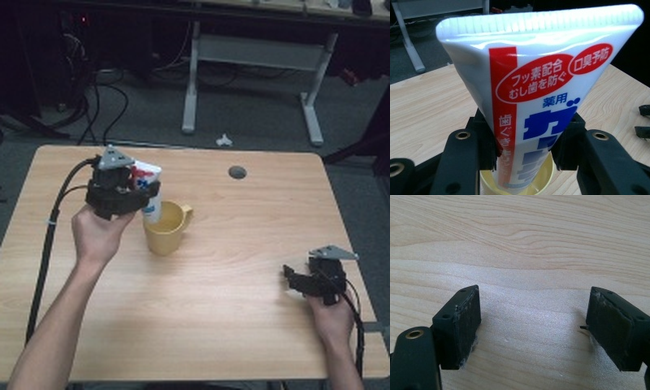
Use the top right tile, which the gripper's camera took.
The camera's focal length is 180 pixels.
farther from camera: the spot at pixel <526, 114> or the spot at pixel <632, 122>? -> My answer is the spot at pixel <632, 122>.
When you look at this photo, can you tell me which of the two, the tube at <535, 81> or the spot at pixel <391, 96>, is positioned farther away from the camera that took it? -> The spot at pixel <391, 96> lies farther out.
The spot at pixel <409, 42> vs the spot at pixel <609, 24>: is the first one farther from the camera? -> Yes.
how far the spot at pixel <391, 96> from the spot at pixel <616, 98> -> roughly 0.503 metres
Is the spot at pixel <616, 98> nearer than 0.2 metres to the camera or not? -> No.
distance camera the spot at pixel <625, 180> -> I'd estimate 0.054 metres.
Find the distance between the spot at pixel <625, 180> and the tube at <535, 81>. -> Roughly 0.039 metres.
